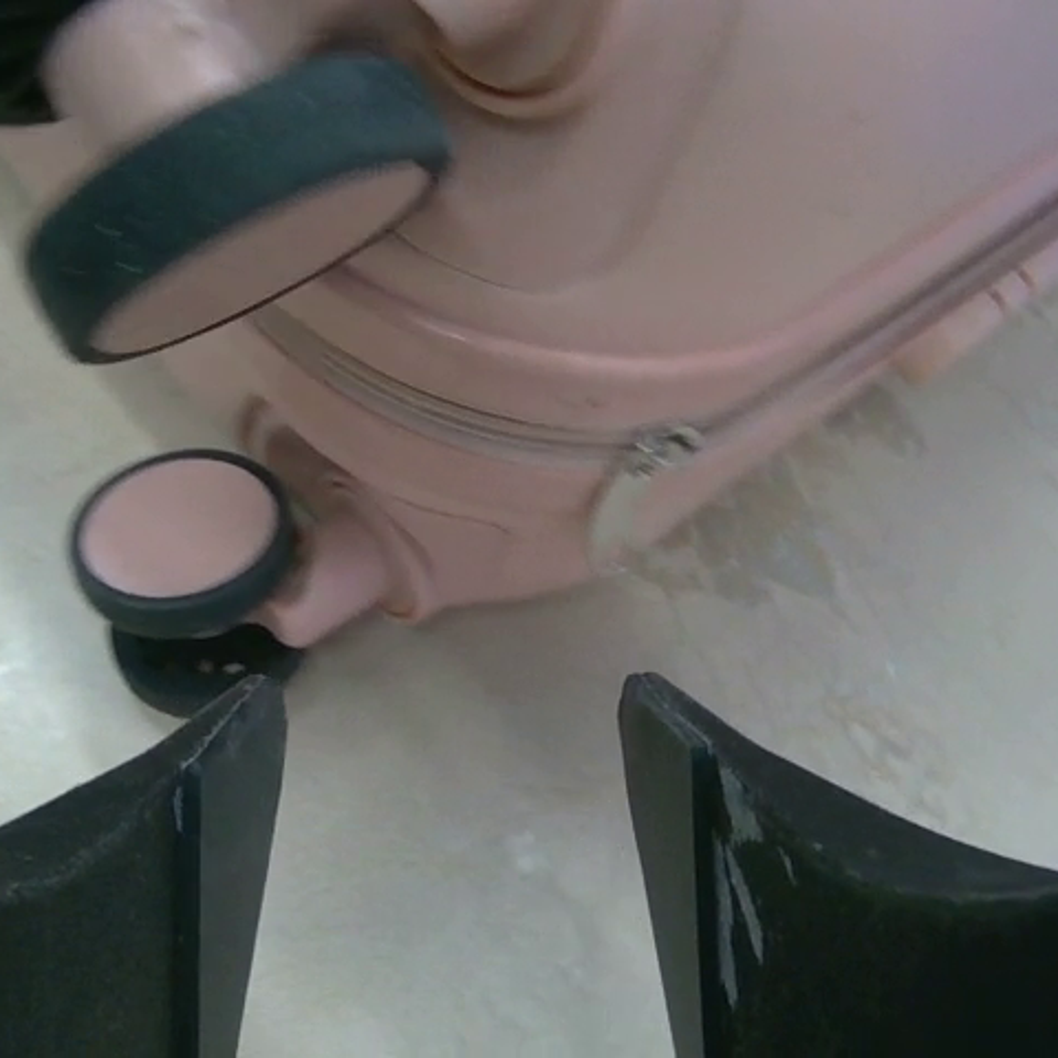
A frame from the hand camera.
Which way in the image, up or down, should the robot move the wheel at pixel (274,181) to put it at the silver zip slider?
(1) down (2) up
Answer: 1
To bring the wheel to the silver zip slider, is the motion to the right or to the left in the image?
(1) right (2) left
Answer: 1
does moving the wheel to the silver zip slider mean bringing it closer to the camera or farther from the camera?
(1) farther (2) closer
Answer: 1
